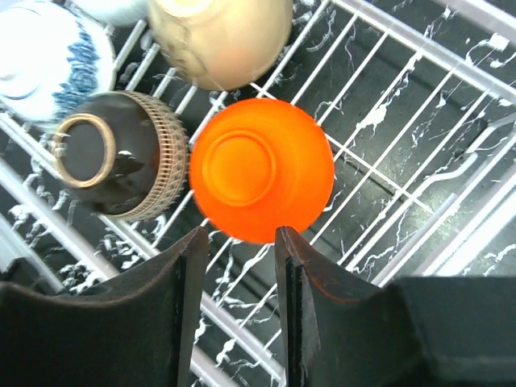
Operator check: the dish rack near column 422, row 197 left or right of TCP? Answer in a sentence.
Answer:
Measured against the claw, the dish rack near column 422, row 197 lies right.
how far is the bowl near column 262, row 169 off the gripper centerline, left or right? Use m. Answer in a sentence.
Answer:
Seen from the wrist camera, the bowl near column 262, row 169 is offset from the fingertips by 0.011 metres to the right.
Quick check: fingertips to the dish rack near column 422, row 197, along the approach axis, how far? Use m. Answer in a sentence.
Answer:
Ignoring sideways offset, the dish rack near column 422, row 197 is ahead of the fingertips along the tool axis by 0.082 metres.
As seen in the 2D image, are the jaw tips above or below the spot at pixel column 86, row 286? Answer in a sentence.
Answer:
The jaw tips appear above the spot at pixel column 86, row 286 in the 2D image.
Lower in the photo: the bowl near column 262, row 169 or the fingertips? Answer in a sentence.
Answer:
The fingertips are lower in the photo.
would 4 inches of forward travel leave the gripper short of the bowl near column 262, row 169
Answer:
no
